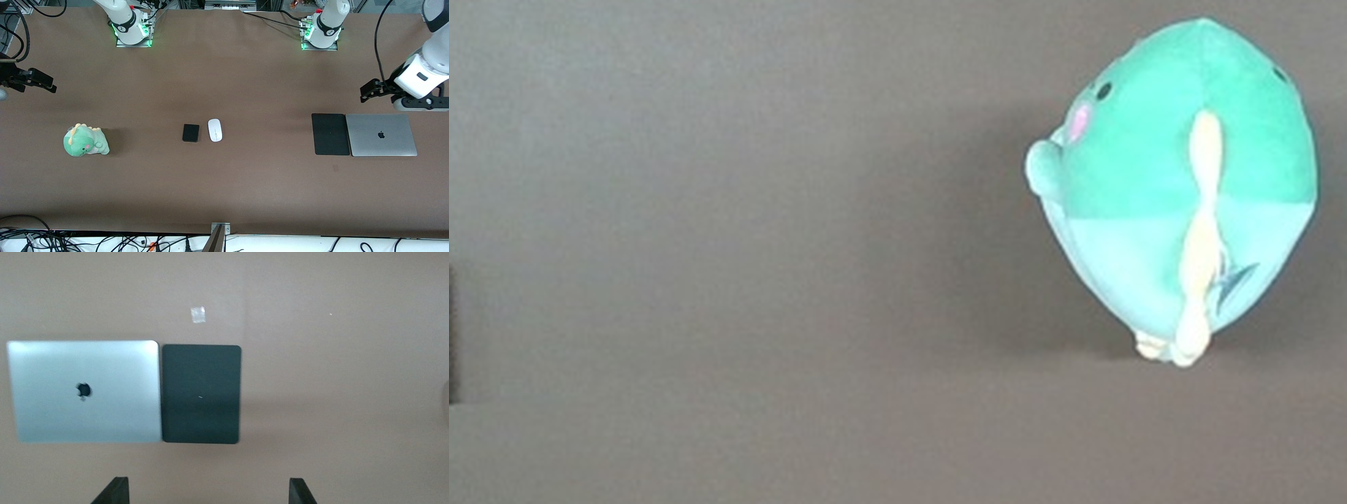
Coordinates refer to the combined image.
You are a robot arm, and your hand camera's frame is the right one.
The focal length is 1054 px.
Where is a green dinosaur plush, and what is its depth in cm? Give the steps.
Location: (1181, 186)
Edge pixels: (1085, 280), (1287, 77)
Apparent size = √((1287 - 1085)² + (280 - 77)²) = 286 px
True size ≈ 11.7 cm
Depth = focal length · true size / apparent size = 1054 · 11.7 / 286 = 43.1 cm
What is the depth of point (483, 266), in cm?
58.6
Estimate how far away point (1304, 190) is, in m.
0.41
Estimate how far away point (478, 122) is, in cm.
57.2
